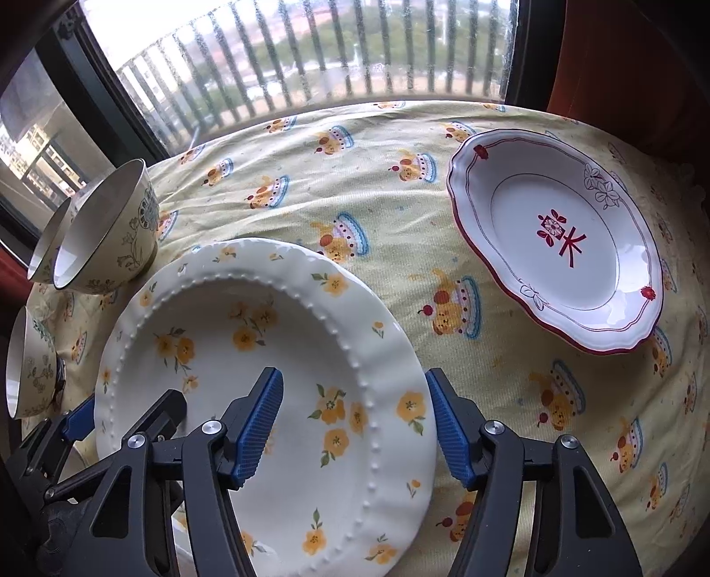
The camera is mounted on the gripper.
Measured from the camera, the closer of the spot at column 274, row 366 and the spot at column 347, row 267 is the spot at column 274, row 366.
Measured in 3D, the distance from the red-rimmed plate near column 560, row 242 to the spot at column 199, row 307 is 23.5cm.
The distance from the camera to the red-rimmed plate near column 560, row 242 is 14.3cm.
The actual distance between the spot at column 525, row 136 and the spot at column 347, row 267 is close to 17.8cm.
The spot at column 525, row 136 lies at roughly 15.3cm from the camera.
